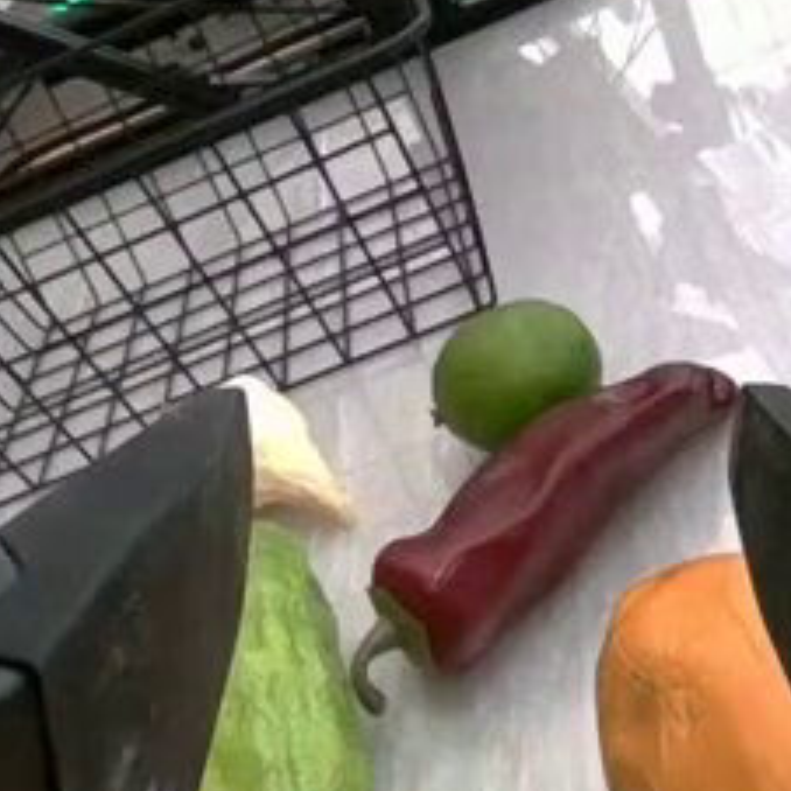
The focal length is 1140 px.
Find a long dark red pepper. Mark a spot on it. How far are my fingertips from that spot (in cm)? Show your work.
Where the fingertips would meet: at (498, 442), depth ≈ 10.9 cm
Long dark red pepper: at (481, 568), depth ≈ 29.0 cm
Forward = object depth - fingertip depth = 29.0 - 10.9 = 18.1 cm
Right of the fingertips ≈ 1.3 cm
Down from the fingertips ≈ 6.3 cm
Distance = sqrt(forward^2 + right^2 + down^2) = sqrt(18.1^2 + 1.3^2 + 6.3^2) = 19.2 cm
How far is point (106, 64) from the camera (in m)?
0.740
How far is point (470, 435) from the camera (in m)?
0.356
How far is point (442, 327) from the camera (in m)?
0.450
